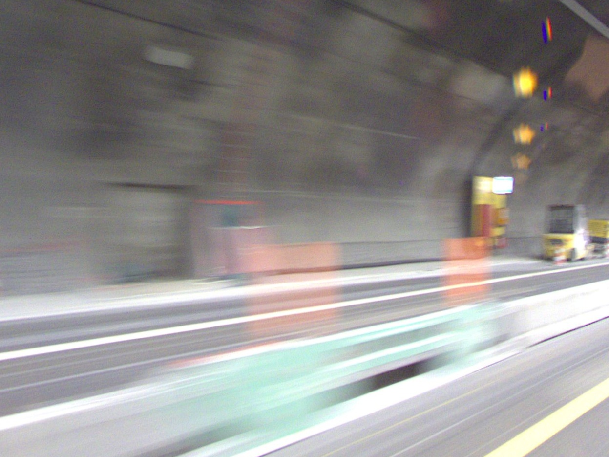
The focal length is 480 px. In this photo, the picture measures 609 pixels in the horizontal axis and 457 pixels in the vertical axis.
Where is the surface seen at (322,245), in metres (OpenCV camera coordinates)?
(0.49, 0.45, 13.73)

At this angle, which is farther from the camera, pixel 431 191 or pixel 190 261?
pixel 431 191

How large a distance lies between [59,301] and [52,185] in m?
2.35

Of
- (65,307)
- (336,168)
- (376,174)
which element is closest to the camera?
(65,307)

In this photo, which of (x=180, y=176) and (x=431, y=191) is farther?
(x=431, y=191)

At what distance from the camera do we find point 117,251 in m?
10.4

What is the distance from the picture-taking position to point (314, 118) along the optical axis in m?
12.7

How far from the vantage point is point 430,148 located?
16.5 meters

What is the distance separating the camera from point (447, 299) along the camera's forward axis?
9.14 metres

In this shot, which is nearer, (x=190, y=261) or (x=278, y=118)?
(x=190, y=261)

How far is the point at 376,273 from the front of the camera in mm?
13097

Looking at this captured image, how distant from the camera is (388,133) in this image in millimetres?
14874

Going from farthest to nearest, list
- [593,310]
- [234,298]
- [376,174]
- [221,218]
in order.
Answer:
[376,174], [221,218], [234,298], [593,310]

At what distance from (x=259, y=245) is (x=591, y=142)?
64.3 ft

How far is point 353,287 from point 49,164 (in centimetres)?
657

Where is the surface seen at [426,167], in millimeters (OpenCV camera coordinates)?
(4212, -2041, 16866)

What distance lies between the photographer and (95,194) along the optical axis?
9.61 m

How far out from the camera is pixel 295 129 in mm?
12515

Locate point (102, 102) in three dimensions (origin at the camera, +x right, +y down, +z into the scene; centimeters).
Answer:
(-393, -235, 928)

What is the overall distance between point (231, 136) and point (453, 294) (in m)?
5.98

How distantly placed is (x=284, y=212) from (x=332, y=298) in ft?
13.8

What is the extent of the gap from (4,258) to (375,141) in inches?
398

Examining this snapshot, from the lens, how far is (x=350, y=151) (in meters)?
14.2
